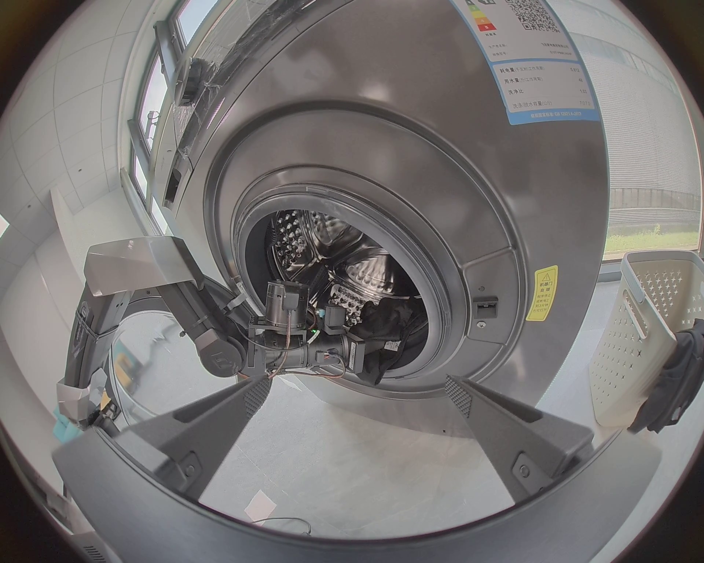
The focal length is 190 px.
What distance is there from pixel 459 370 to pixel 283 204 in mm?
283

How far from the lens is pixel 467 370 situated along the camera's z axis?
0.205 m

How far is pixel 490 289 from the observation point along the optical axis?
0.136m

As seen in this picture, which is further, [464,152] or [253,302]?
[253,302]

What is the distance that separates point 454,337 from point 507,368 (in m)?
0.079

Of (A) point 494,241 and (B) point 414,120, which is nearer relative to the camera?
(B) point 414,120

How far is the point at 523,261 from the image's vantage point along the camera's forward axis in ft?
0.351

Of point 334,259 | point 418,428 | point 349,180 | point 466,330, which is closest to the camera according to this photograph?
point 349,180

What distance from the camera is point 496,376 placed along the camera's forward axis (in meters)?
0.182

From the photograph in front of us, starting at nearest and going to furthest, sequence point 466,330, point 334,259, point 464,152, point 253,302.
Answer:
point 464,152 < point 466,330 < point 253,302 < point 334,259

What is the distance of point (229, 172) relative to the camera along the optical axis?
0.175 m

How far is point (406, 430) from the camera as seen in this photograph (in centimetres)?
44.3

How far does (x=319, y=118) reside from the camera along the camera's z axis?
11.0 centimetres

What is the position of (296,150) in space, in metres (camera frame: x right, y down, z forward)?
(-0.045, -0.108, 0.135)

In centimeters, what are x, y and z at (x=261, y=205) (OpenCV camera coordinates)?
(-9.8, -8.2, 18.6)

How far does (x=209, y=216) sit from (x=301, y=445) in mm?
700

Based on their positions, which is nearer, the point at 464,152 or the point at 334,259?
the point at 464,152

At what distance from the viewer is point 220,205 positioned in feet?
0.710

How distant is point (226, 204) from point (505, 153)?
0.941 feet

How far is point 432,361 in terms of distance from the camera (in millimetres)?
220

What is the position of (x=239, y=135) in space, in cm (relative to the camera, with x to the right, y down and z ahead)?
(-10.7, -13.9, 13.8)

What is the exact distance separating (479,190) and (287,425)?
832mm

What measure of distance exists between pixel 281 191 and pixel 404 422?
1.807 feet
